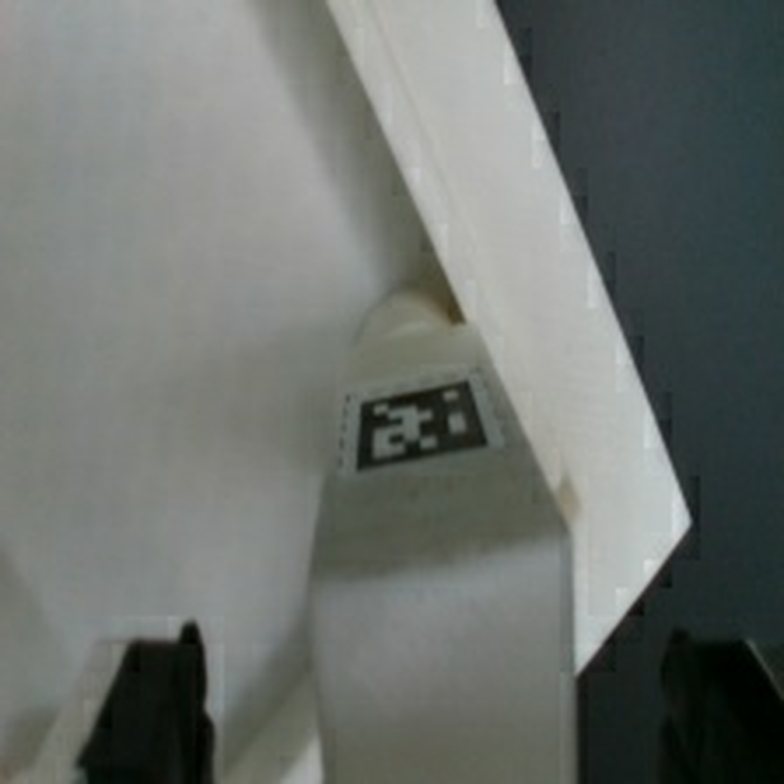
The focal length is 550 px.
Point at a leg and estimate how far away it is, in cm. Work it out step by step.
Position in the image: (439, 526)
Edges: (320, 537), (568, 537)
Span in the image = 568 - 320 = 248 px
True span ≈ 3.0 cm
Depth = focal length · true span / span in the image = 550 · 3.0 / 248 = 6.7 cm
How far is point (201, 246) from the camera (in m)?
0.140
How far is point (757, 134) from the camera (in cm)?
14.7
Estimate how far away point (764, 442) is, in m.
0.160
